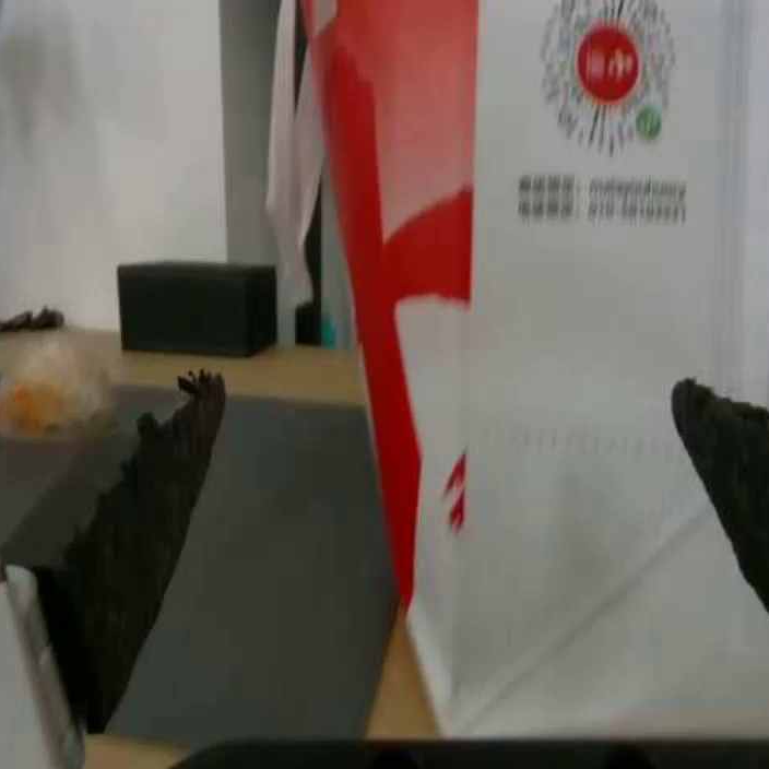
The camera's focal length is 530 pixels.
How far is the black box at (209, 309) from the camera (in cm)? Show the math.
Physical span ≈ 22.5 cm
Endpoints: (119, 309), (275, 309)
Span in pixels = 275 - 119 = 156 px
Depth = focal length * physical span / span in pixels = 530 * 22.5 / 156 = 76.4 cm
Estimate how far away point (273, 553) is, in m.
0.363
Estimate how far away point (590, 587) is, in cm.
21.7
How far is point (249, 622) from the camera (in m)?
0.303
